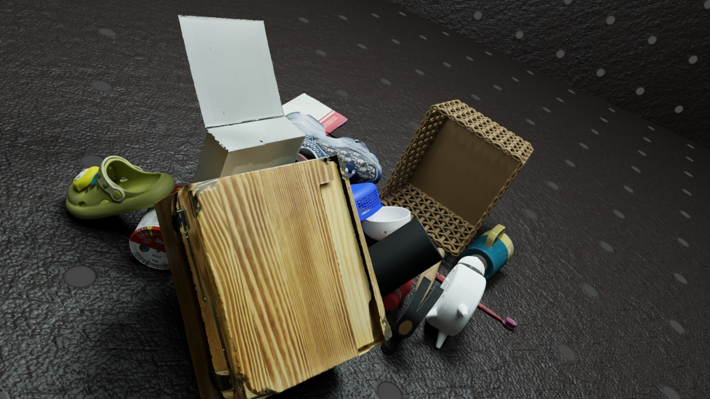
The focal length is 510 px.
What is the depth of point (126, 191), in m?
0.773
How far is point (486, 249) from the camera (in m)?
1.077
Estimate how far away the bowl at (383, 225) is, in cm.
107.5
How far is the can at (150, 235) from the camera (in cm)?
83.0
